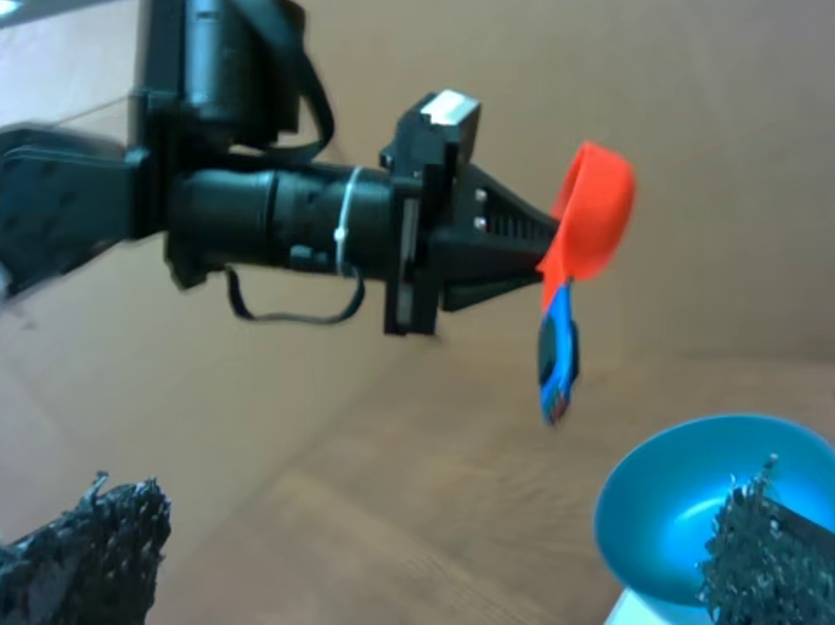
Measure how far the bowl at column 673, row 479 is from the gripper's fingertips.
1. 107.3 cm
2. 67.3 cm
3. 26.5 cm
4. 42.2 cm
4
